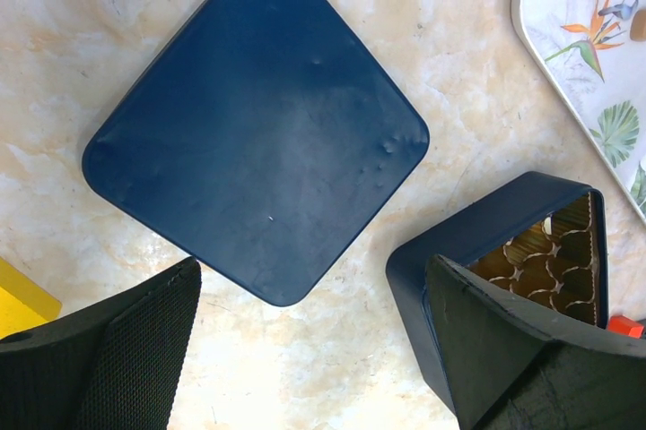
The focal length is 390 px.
Should someone behind the camera, looking the same way, grab the leaf-print tray @ x=616, y=76 with their right or left hand to avoid reaching across their body? -> right
If a hook dragged the leaf-print tray @ x=616, y=76 horizontally until it reached the nearer side edge of the picture, would it move left or right? -> right
